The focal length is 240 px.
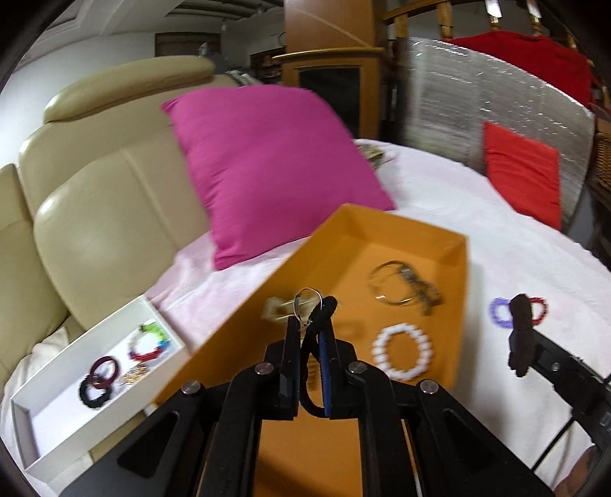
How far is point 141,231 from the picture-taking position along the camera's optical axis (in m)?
0.31

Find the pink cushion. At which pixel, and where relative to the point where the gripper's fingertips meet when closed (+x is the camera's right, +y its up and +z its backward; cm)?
[267,168], offset (-5.6, 17.4, -19.5)

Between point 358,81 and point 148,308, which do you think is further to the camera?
point 358,81

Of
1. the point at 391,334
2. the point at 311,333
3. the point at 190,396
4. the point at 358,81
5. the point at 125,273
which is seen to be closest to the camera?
the point at 190,396

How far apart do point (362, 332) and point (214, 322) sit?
7.18 inches

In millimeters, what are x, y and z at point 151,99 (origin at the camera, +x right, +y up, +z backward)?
(-373, 393, -370)

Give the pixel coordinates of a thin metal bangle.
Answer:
(389, 283)

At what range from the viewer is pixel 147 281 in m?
0.31

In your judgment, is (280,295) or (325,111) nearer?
(280,295)

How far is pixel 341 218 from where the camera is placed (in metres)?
0.36

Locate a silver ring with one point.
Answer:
(307,296)

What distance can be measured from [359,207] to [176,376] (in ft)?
1.06

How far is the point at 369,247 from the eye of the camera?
0.36 m

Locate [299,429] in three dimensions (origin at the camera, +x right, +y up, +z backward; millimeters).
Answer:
(-5, -147, -169)

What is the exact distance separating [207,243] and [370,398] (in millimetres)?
374

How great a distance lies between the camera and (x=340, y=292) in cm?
29.2

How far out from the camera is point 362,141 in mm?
679

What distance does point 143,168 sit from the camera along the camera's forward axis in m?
0.32

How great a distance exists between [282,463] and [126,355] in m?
0.23

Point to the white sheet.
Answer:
(515,268)

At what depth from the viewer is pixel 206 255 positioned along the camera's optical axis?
363 millimetres
